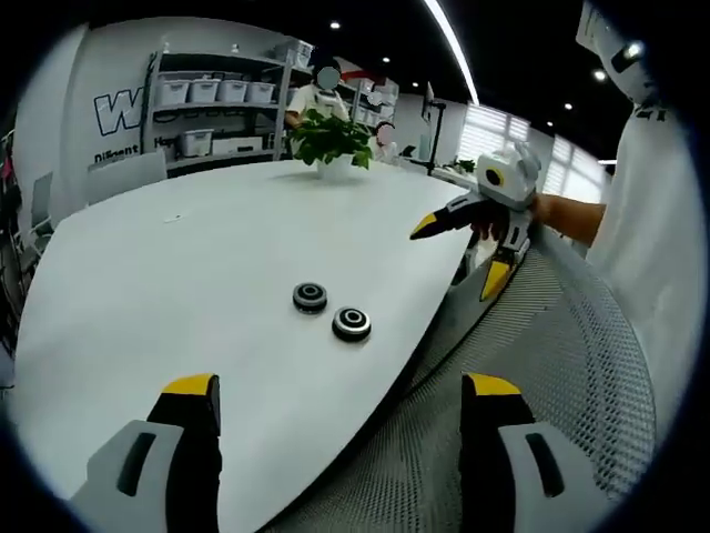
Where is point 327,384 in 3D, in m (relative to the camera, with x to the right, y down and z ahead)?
(-0.021, 0.109, 0.205)

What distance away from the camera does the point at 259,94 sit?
1743 mm

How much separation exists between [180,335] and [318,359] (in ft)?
0.534

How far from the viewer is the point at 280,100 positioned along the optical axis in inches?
77.05

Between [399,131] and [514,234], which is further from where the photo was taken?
[399,131]

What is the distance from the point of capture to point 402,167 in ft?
6.458

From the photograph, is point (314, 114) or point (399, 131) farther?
point (399, 131)

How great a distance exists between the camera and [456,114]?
14.083 ft

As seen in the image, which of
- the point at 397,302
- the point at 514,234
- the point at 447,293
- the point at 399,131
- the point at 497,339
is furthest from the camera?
the point at 399,131

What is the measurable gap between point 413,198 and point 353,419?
35.23 inches

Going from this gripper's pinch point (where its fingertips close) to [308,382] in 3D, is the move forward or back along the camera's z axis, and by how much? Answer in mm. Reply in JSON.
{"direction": "forward", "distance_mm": 88}

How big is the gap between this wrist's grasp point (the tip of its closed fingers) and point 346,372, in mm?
114

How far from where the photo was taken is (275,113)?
2352mm

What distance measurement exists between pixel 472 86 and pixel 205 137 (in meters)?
4.440

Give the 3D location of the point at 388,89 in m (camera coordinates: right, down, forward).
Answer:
(0.732, -3.427, 3.439)

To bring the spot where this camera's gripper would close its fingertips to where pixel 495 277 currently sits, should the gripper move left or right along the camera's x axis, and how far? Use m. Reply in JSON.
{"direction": "right", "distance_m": 0.171}

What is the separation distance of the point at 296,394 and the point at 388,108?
16.862 ft

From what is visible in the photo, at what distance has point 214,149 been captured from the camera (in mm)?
1890

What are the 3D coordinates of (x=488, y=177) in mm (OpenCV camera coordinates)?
(174, -117, 241)

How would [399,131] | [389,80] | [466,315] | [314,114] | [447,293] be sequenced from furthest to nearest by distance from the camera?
1. [399,131]
2. [389,80]
3. [314,114]
4. [447,293]
5. [466,315]

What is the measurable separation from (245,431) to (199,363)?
0.286 ft

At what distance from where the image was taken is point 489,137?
4144 mm

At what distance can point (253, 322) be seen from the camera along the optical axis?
9.95 inches

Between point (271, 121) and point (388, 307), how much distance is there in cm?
306.6

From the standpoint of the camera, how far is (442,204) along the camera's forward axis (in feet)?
3.081

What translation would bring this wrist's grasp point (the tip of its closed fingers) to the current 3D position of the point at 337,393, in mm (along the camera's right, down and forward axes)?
(-15, 57, 82)

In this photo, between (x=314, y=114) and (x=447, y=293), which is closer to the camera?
(x=447, y=293)
